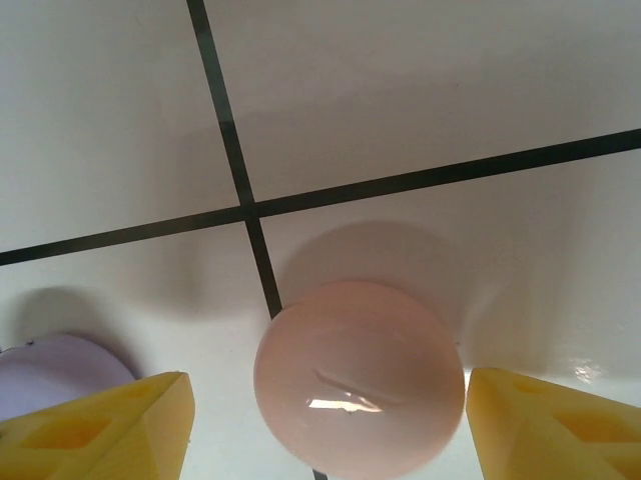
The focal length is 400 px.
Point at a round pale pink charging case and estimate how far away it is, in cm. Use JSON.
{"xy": [359, 385], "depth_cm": 8.4}
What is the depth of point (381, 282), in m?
0.098
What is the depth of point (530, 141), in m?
0.083
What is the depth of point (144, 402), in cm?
7.4
